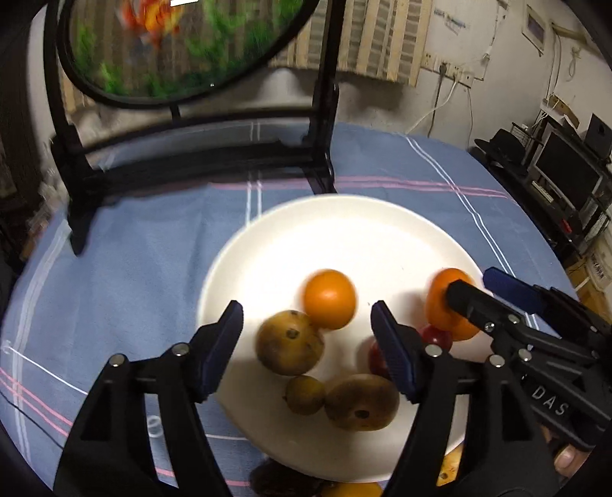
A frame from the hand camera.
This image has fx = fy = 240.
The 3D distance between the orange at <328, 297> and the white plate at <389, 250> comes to 12.3 centimetres.
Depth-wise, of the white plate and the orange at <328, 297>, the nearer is the orange.
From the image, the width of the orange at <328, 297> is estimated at 3.3 centimetres.
